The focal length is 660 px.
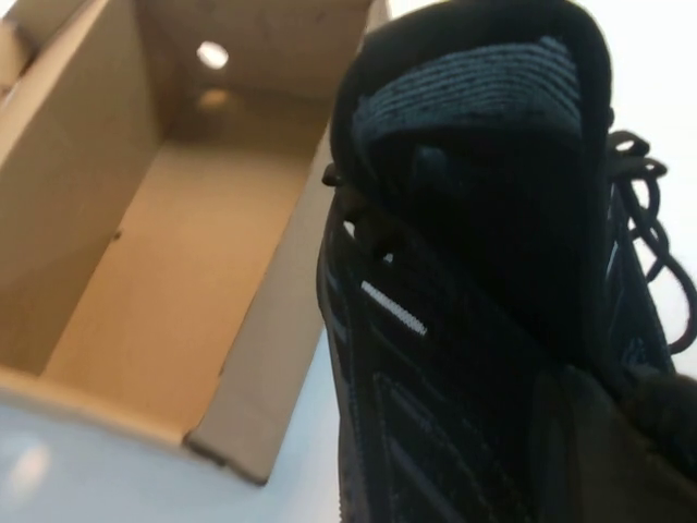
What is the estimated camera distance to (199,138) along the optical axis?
1.919 feet

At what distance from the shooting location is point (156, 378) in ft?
1.598

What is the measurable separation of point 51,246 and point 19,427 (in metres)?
0.137

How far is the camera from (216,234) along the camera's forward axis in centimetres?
53.4

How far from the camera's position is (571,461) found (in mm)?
79

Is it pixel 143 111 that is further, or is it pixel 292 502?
pixel 143 111

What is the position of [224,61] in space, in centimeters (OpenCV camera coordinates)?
(-10.2, -18.4, 56.8)

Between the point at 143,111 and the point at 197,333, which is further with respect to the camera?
the point at 143,111

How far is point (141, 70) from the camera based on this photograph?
0.550m

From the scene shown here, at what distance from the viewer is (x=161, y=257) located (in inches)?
21.10

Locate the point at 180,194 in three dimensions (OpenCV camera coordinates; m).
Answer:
(-0.139, -0.070, 0.561)

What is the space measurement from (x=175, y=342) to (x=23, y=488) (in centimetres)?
14.5

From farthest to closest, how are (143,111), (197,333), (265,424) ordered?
(143,111), (197,333), (265,424)

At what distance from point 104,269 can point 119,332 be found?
6.2 cm

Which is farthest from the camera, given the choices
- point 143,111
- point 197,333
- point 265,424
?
point 143,111

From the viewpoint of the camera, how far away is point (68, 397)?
1.152ft

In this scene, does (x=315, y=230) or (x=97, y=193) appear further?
(x=97, y=193)

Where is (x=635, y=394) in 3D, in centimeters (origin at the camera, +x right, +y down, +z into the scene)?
(4.2, 1.7, 9.6)

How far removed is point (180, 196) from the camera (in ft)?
1.838

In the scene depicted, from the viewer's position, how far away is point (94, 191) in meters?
0.527

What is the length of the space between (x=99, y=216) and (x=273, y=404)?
23.4 cm

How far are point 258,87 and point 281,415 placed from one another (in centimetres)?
30.1

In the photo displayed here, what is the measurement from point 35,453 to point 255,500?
0.570 feet
